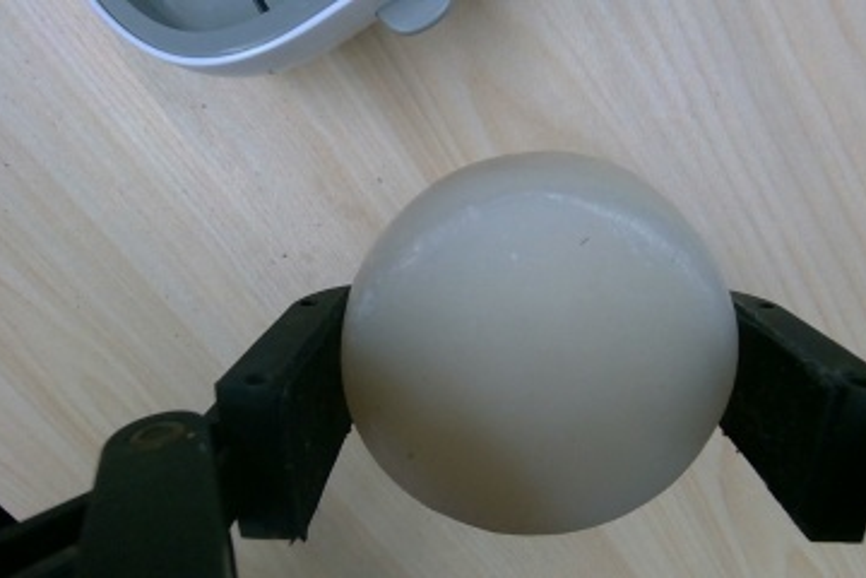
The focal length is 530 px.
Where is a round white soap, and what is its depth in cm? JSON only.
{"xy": [540, 350], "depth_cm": 7.7}
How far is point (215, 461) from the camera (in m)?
0.06
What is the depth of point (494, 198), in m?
0.07
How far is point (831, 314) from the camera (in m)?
0.20
